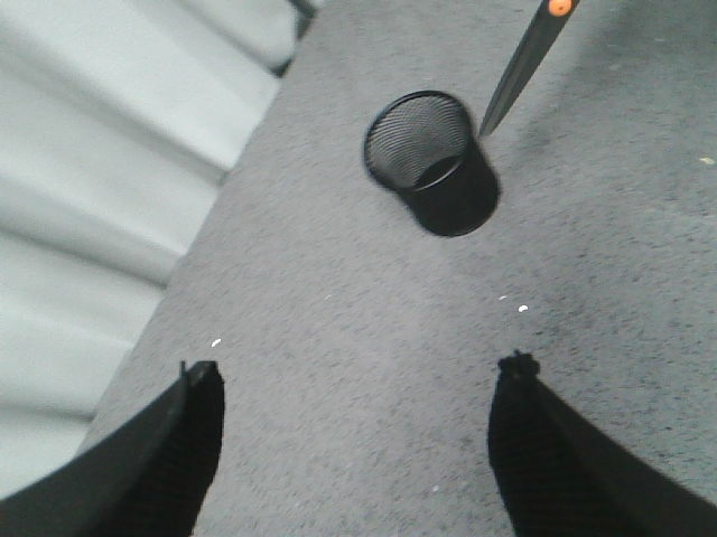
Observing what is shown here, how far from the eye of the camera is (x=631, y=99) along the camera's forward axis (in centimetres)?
45.9

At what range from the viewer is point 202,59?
0.540m

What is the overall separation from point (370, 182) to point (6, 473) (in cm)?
43.2

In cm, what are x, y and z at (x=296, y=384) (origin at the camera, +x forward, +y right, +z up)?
(48.9, -5.6, -12.2)

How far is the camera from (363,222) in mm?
526

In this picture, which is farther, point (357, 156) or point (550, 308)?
point (357, 156)

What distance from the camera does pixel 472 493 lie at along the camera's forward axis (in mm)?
393

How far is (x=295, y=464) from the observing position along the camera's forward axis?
1.511 feet

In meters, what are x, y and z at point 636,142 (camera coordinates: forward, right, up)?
(0.443, 0.220, 0.082)

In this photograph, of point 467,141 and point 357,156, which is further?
point 357,156

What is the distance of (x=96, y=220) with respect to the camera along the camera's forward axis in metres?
0.518

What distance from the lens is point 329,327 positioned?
1.631 ft

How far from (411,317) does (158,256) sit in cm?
29.1

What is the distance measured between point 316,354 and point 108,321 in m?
0.216

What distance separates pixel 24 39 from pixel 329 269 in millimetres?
313

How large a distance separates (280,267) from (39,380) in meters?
0.249

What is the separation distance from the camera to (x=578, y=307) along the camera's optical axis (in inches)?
16.23

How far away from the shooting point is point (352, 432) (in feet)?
1.475

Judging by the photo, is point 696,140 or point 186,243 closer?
point 696,140

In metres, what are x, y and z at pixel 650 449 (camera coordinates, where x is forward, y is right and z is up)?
(0.359, 0.187, -0.131)

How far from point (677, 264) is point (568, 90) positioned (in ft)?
0.594

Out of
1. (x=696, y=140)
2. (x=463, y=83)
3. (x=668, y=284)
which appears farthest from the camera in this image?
(x=463, y=83)

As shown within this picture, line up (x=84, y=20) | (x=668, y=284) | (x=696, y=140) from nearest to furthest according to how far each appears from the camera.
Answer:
(x=668, y=284) < (x=696, y=140) < (x=84, y=20)
